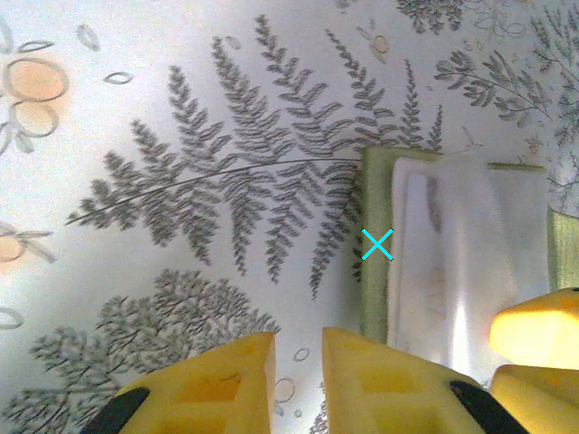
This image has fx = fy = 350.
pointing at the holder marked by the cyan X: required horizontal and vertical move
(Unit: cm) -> right by 3.0, then up by 0.3
